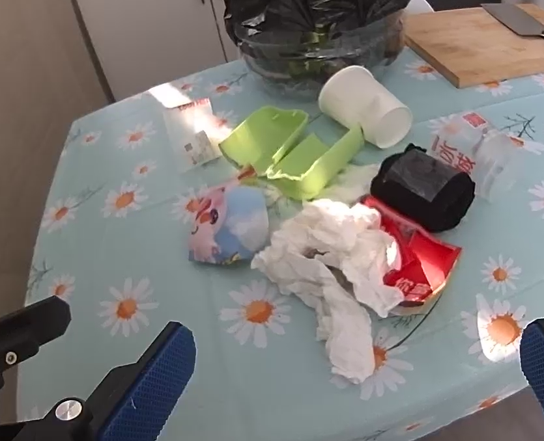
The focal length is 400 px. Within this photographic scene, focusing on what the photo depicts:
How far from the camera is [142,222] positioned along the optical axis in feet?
1.41

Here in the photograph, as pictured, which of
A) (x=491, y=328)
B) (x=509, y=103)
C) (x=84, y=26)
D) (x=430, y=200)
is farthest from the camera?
(x=84, y=26)

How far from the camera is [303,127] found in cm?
43.0

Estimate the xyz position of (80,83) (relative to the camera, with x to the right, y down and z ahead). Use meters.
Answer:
(-0.671, -0.448, 1.200)

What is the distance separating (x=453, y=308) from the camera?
0.28 m

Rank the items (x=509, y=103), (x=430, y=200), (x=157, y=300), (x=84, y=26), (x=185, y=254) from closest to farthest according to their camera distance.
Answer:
(x=430, y=200) → (x=157, y=300) → (x=185, y=254) → (x=509, y=103) → (x=84, y=26)

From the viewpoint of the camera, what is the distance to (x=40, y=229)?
1.540 ft

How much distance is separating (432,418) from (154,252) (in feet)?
0.98

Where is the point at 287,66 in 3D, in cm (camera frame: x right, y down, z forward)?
(1.4, -18.8, 46.6)

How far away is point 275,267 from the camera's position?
1.030 ft

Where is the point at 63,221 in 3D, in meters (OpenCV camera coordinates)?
(-0.271, 0.002, 0.468)

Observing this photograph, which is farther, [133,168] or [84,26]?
[84,26]

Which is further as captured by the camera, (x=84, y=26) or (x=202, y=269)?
(x=84, y=26)

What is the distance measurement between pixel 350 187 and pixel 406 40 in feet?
1.16

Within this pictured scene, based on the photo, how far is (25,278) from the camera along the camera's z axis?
0.69 metres

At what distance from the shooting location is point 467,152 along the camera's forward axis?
1.052 feet

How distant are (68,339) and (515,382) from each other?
413mm

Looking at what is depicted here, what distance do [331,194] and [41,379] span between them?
0.34m

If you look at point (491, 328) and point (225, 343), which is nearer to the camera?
point (491, 328)

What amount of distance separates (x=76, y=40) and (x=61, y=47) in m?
0.16

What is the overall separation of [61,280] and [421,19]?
680 millimetres

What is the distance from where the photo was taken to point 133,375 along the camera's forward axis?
90 mm

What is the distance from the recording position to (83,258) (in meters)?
0.41
